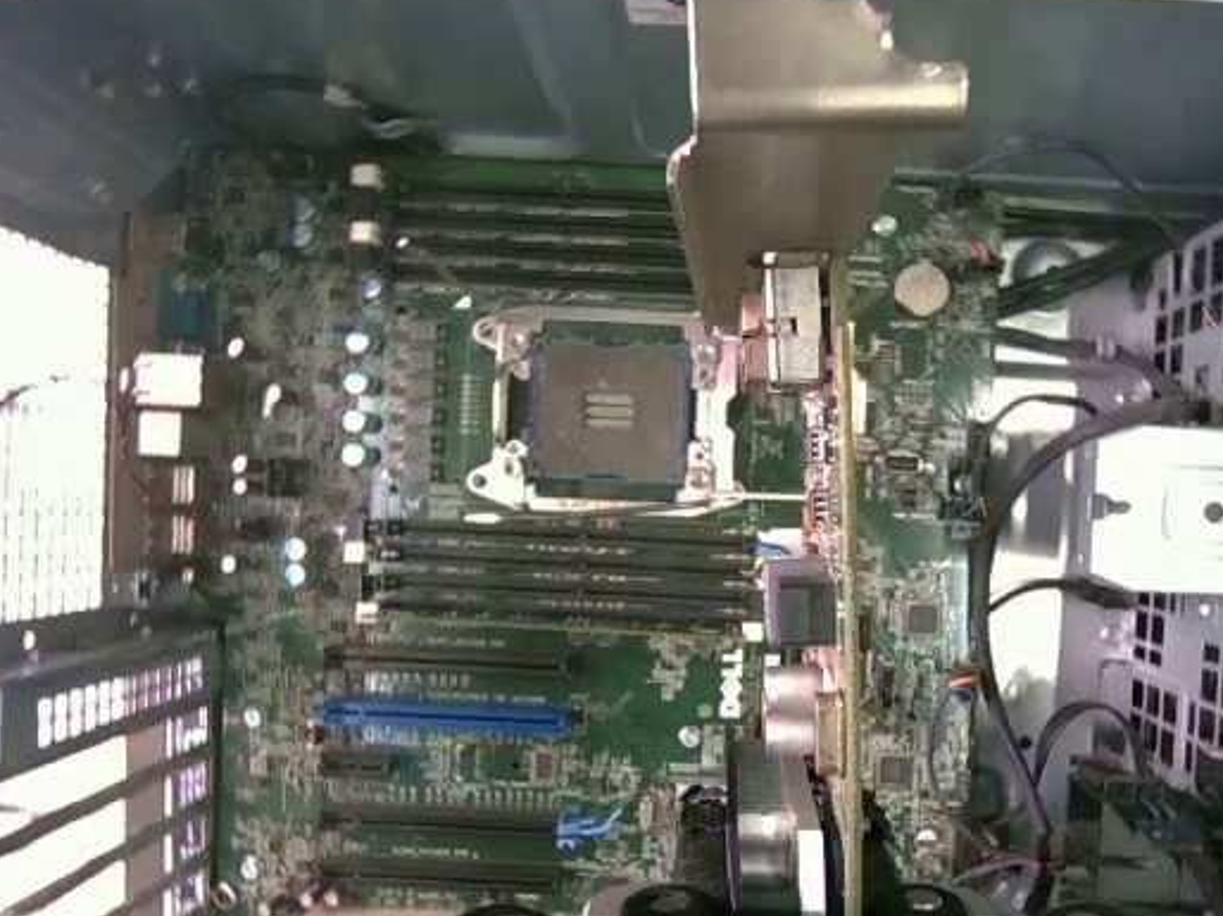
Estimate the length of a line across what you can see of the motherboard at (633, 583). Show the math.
Actual size ≈ 29.2 cm
Opposite edges: (184, 573), (964, 591)
Apparent size = sqrt((964 - 184)^2 + (591 - 573)^2) = 780 px
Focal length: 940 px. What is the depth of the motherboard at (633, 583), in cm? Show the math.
Depth = focal length * actual size / apparent size = 940 * 29.2 / 780 = 35.2 cm
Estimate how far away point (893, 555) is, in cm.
35.4
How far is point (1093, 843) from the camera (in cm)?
29.0
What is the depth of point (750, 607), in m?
0.349
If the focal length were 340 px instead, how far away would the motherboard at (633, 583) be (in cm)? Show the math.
Depth = focal length * actual size / apparent size = 340 * 29.2 / 780 = 12.7 cm
